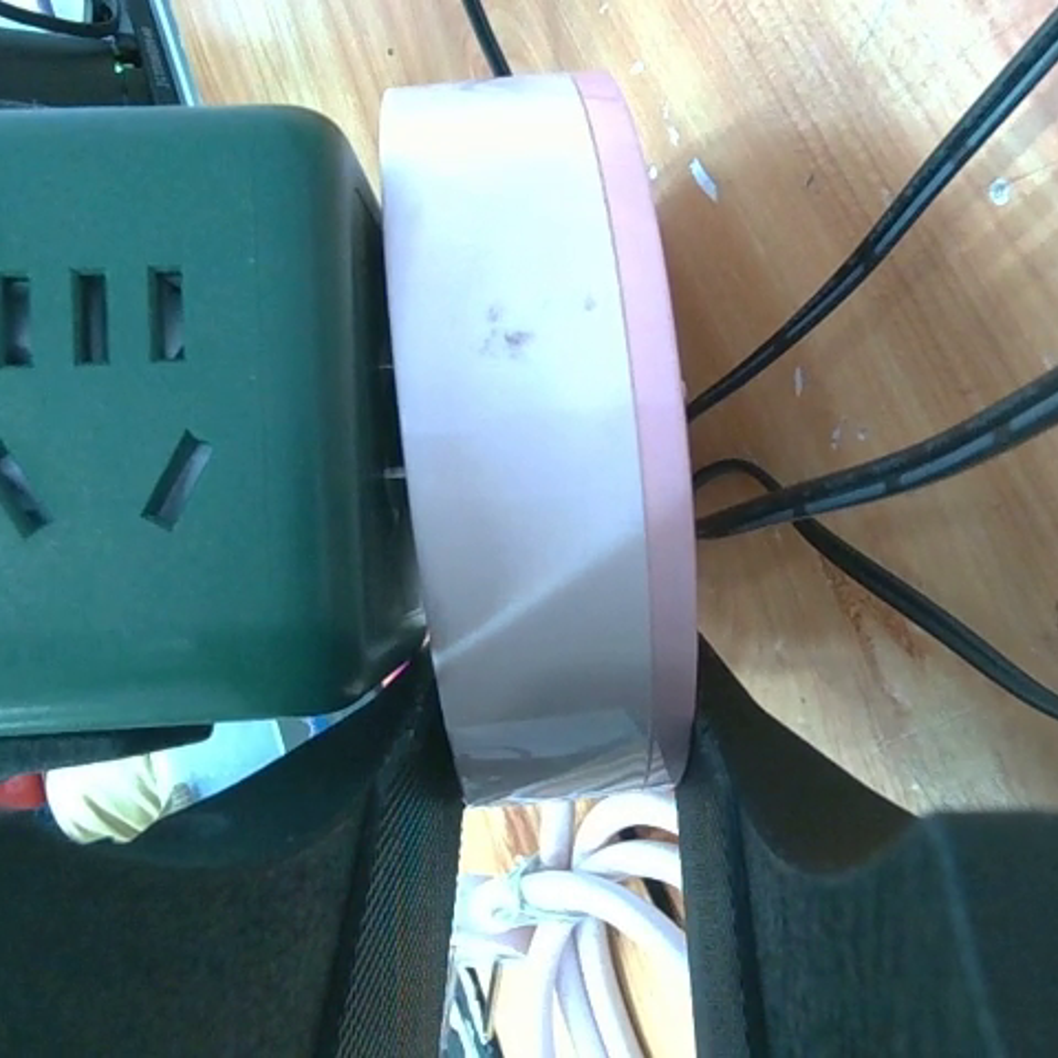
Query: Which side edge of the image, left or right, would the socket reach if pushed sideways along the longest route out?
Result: Right
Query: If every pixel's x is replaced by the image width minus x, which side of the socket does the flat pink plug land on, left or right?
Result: Left
